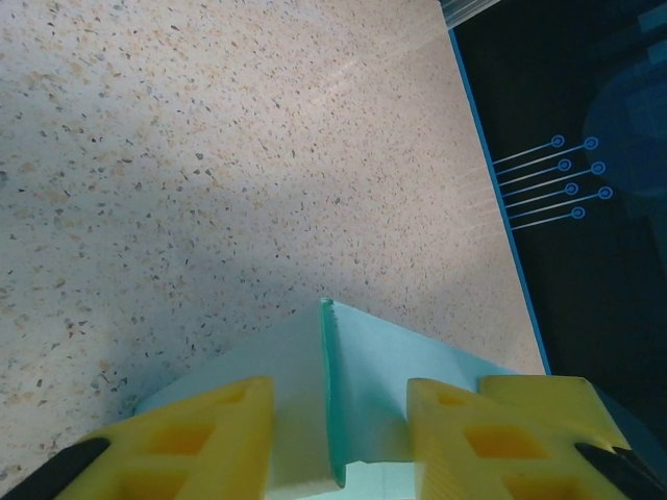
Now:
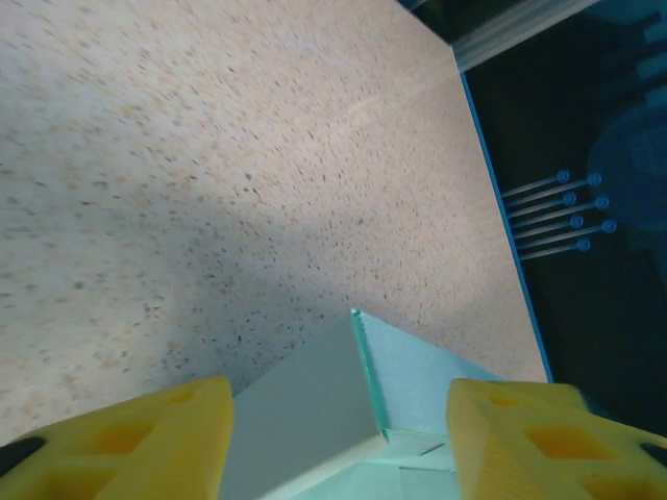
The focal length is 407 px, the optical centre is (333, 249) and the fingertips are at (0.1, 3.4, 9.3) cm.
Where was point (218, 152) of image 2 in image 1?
[161, 128]
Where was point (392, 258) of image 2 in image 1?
[374, 239]
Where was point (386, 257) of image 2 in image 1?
[367, 239]
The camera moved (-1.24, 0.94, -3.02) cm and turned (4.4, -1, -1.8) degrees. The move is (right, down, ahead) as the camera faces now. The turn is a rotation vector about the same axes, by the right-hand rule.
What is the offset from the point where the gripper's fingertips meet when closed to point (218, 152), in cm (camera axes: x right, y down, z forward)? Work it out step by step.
In image 1: (161, 128)
Lens distortion: small
Without the rotation = (161, 128) rotated by (-4.4, 1, 1.8) degrees = (176, 157)
Parallax in x = 176 − 218 = -42 px
Pixels from centre = 176 − 333 = -157 px
Depth = (focal length × move right − pixels from centre × move ahead) / parallax = (407 × (-1.24) − (-157) × (-3.02)) / (-42) = (-504.68 − 474.14) / (-42) = -978.82 / (-42) = 23.3 cm
Right of the camera = (x − centre x) × depth / focal length = (218 − 333) × 23.3 / 407 = -6.6 cm
Down from the camera = (y − centre y) × depth / focal length = (152 − 249) × 23.3 / 407 = -5.6 cm
From the fingertips = (right, down, depth) − fingertips = (-6.6, -5.6, 23.3) − (0.1, 3.4, 9.3) = (-6.7, -9.0, 14.0) cm
Between the fingers? no
